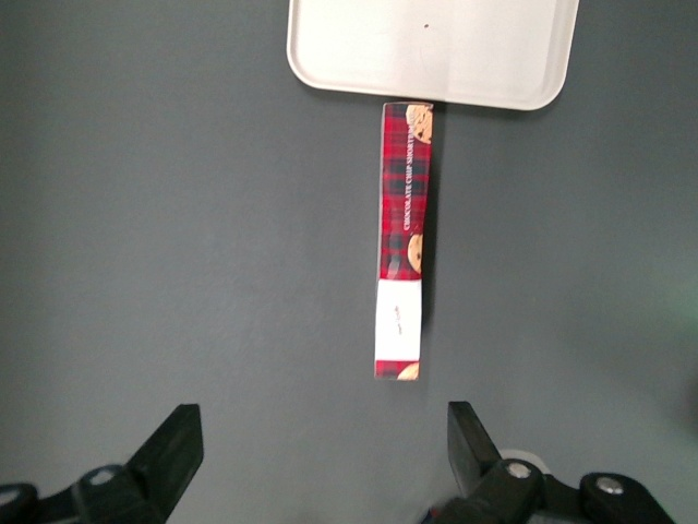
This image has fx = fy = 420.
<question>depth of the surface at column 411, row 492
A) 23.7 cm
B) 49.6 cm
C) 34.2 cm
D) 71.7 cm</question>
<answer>B)</answer>
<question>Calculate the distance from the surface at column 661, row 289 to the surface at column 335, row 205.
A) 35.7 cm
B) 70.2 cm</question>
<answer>A)</answer>
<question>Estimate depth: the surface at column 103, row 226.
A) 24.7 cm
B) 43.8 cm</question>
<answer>B)</answer>
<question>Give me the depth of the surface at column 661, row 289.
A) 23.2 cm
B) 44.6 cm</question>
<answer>B)</answer>
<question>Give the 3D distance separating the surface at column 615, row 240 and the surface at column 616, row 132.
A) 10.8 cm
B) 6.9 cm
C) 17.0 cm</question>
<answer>A)</answer>
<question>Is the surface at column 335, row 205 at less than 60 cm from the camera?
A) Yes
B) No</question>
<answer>A)</answer>
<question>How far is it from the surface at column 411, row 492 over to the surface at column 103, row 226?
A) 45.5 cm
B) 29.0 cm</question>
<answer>A)</answer>
